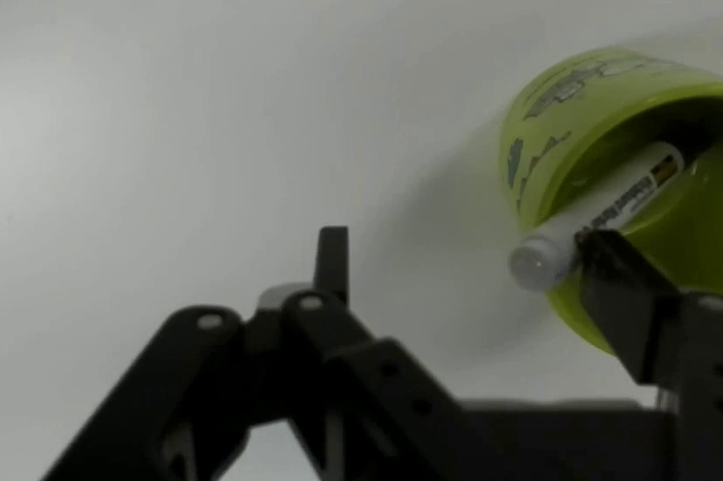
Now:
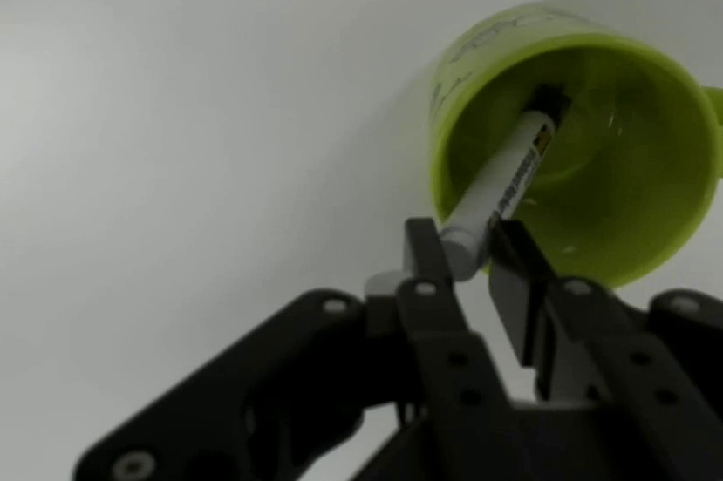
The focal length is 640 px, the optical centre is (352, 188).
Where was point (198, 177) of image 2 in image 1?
[191, 231]
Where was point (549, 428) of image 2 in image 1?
on the gripper
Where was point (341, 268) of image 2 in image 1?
hidden
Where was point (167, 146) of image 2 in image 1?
[158, 200]
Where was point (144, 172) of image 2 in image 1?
[135, 227]
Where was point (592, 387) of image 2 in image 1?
on the gripper
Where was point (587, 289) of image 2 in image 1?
on the gripper
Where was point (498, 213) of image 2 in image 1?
moved
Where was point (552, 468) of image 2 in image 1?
on the gripper
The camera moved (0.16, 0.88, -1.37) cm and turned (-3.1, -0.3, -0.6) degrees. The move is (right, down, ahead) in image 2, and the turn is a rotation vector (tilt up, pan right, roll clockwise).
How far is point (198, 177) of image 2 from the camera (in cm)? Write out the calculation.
Same point in image 1: (191, 231)
Lens distortion: small
Corrected for the turn = (191, 231) rotated by (3.1, 0.3, 0.6) degrees = (195, 195)
Shift in y = 195 - 177 = 18 px
Pixels from centre = 195 - 188 = 7 px
Depth = (focal length * move down - pixels from centre * move ahead) / shift = (640 * 0.88 - 7 * (-1.37)) / 18 = (563.2 - (-9.59)) / 18 = 572.79 / 18 = 31.8 cm
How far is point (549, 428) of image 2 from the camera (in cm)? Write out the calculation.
Same point in image 1: it moves with the camera, so can't triangulate
Depth by eye ≈ 9.2 cm
